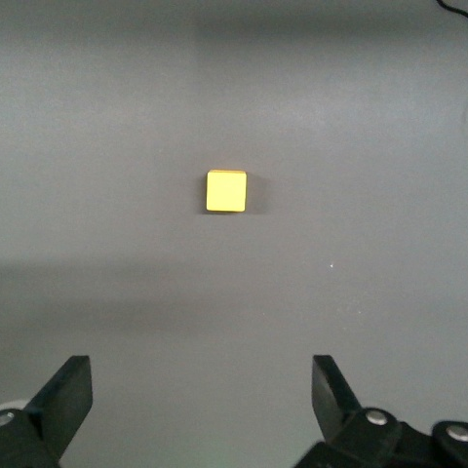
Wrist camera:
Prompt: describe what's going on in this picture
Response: a small yellow block sits by itself on a plain grey surface, with soft shadows on either side of it. two black gripper fingers reach in from the bottom corners, and a bit of something dark and thin shows at the top right.

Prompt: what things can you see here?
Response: a yellow block, two black gripper fingers, a grey surface, a thin dark cord-like thing

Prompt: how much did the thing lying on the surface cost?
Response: i can't tell its price from a photo.

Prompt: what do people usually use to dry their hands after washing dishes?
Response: a towel

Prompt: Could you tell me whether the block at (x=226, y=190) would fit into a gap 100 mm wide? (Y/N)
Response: Y

